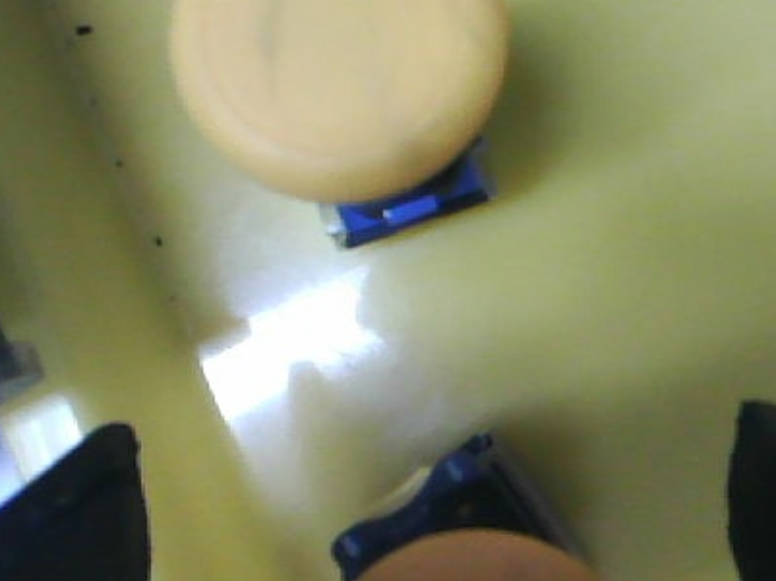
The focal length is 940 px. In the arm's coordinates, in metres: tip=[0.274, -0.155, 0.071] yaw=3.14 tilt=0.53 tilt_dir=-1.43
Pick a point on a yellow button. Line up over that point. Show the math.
Yellow button: pixel (339, 41)
Where the gripper would land: (463, 464)
Error right in the picture ≈ -0.007 m
Error up in the picture ≈ 0.049 m
Picture right, in the arm's axes = (cos(yaw), sin(yaw)) = (cos(3.14), sin(3.14)) = (-1.000, 0.002)
Picture up, in the arm's axes = (-sin(yaw), cos(yaw)) = (-0.002, -1.000)
Move = error right · picture right + error up · picture up = -0.007 · (-1.000, 0.002) + 0.049 · (-0.002, -1.000) = (0.007, -0.049) m
Target = tip + move = (0.274, -0.155) + (0.007, -0.049) = (0.281, -0.204) m
Distance to move = √(0.007² + (-0.049)²) = 0.049 m
Lined up before moving (within 0.02 m)? 0.049 ≥ 0.02, so no
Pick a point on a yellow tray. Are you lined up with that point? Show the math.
Yellow tray: pixel (773, 132)
Where the gripper would land: (463, 464)
Error right in the picture ≈ 0.059 m
Error up in the picture ≈ 0.057 m
Picture right, in the arm's axes = (cos(yaw), sin(yaw)) = (cos(3.14), sin(3.14)) = (-1.000, 0.002)
Picture up, in the arm's axes = (-sin(yaw), cos(yaw)) = (-0.002, -1.000)
Move = error right · picture right + error up · picture up = 0.059 · (-1.000, 0.002) + 0.057 · (-0.002, -1.000) = (-0.059, -0.057) m
Target = tip + move = (0.274, -0.155) + (-0.059, -0.057) = (0.215, -0.212) m
Distance to move = √((-0.059)² + (-0.057)²) = 0.082 m
Lined up (within 0.02 m)? 0.082 ≥ 0.02, so no
